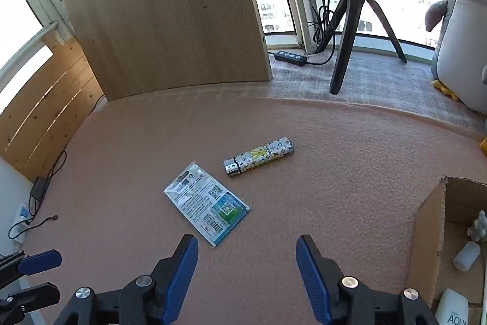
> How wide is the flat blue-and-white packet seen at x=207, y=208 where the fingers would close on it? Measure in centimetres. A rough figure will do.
I'd say 6 cm.
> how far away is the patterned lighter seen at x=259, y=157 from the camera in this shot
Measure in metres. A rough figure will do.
It's about 0.25 m away.
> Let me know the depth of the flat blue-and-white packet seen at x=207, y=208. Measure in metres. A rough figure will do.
The depth is 0.24 m.
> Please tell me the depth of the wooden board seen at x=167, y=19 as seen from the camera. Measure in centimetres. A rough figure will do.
Roughly 30 cm.
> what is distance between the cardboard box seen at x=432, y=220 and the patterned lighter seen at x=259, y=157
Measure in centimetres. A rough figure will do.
Estimated: 19 cm.
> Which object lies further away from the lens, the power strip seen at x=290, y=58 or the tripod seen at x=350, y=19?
That would be the power strip.
